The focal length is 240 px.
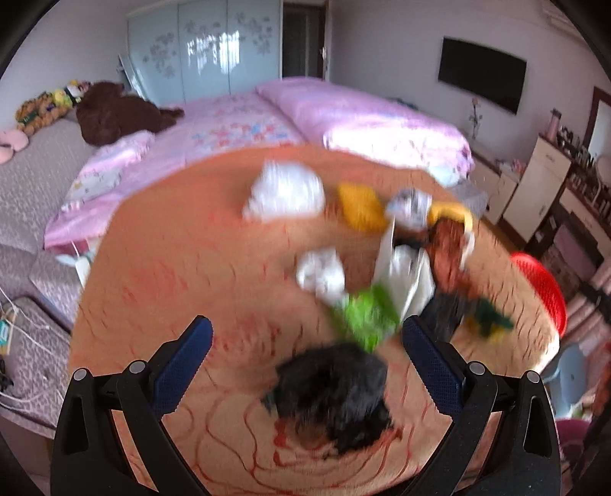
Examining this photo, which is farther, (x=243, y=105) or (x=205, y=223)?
(x=243, y=105)

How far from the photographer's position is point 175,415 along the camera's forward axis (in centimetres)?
13.3

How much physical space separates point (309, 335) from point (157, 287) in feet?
0.55

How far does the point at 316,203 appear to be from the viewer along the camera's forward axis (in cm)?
28.8

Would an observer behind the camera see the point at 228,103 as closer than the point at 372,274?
No

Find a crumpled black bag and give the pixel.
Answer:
(332, 393)

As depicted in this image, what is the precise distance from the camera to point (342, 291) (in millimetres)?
214

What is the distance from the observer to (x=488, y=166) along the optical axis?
48.73 inches

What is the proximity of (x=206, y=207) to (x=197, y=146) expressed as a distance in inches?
29.06

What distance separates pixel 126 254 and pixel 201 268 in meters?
0.12

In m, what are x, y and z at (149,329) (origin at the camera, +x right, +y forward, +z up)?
(-0.151, 0.183, -0.072)

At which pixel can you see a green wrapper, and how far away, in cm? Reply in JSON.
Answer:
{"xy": [366, 312], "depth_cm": 18.6}

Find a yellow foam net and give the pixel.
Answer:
(361, 208)

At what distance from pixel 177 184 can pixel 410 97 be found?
9.337ft

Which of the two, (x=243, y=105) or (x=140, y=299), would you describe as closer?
(x=140, y=299)

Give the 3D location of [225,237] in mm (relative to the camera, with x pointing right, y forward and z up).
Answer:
(-97, 271, 20)

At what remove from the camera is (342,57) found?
2.88 metres

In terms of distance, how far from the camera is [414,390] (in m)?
0.16

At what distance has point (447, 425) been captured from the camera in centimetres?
13.3

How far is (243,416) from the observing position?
0.469 ft
